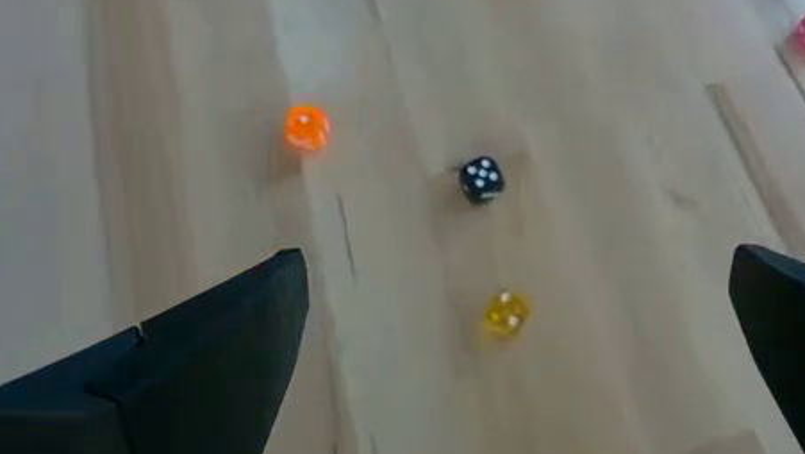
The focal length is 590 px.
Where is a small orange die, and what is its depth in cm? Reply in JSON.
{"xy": [307, 120], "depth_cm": 22.5}
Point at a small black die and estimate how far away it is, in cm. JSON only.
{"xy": [481, 177], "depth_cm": 22.2}
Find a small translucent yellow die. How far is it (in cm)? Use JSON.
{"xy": [509, 310], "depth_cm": 20.7}
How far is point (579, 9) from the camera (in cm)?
27.4
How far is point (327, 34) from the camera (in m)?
0.26
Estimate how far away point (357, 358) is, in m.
0.20
